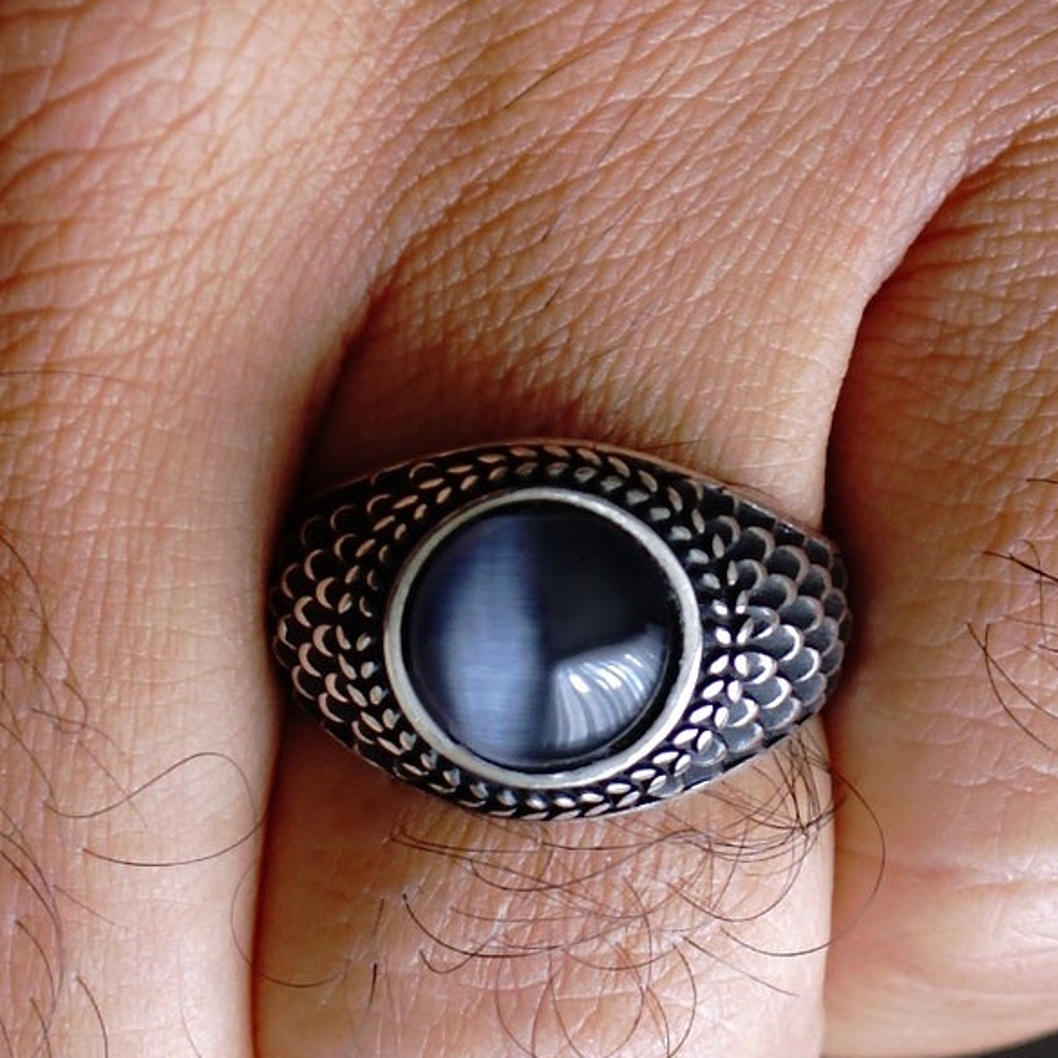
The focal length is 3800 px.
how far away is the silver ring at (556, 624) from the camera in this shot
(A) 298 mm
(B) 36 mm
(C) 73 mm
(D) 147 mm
D
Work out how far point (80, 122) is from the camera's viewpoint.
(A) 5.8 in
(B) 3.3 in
A
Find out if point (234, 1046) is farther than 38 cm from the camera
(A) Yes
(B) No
B
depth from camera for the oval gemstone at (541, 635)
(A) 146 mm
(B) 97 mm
A
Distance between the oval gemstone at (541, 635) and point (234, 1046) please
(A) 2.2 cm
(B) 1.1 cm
A
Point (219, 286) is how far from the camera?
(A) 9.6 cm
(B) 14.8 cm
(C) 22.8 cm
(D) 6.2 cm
B
